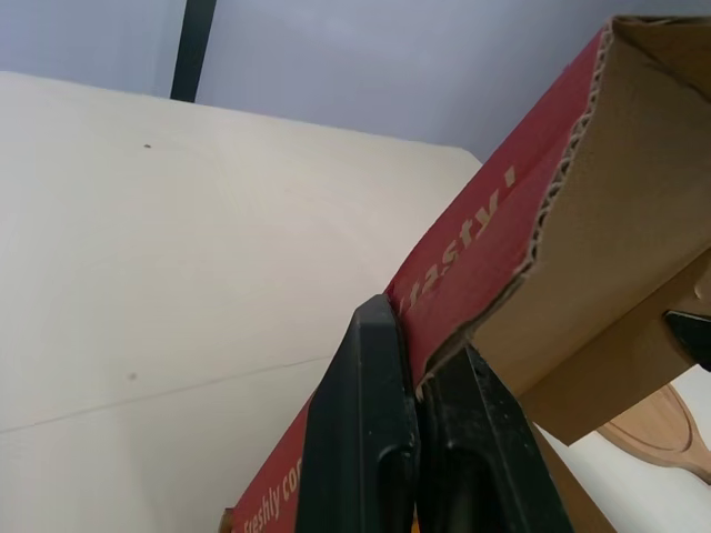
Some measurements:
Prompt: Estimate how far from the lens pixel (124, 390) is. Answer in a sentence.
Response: Pixel (124, 390) has a depth from the camera of 24.7 cm.

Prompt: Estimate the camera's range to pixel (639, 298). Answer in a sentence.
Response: In this image, the depth of pixel (639, 298) is roughly 23.2 cm.

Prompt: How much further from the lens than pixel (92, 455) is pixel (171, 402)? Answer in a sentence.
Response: In this image, pixel (171, 402) is behind pixel (92, 455) by roughly 3.7 cm.

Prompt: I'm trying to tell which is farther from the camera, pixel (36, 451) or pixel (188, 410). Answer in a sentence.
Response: Of pixel (36, 451) and pixel (188, 410), the one with the larger depth is pixel (188, 410).

